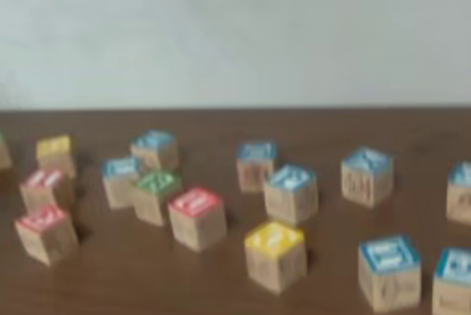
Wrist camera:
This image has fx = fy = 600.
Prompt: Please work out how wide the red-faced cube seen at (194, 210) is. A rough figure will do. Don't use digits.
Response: Forty millimetres

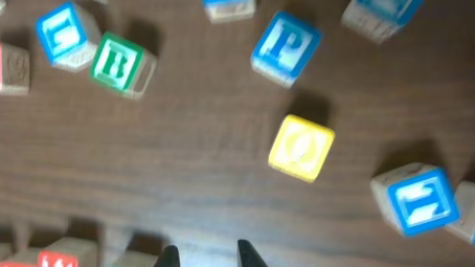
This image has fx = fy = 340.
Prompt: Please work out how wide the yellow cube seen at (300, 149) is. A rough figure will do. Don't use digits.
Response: Twenty-nine millimetres

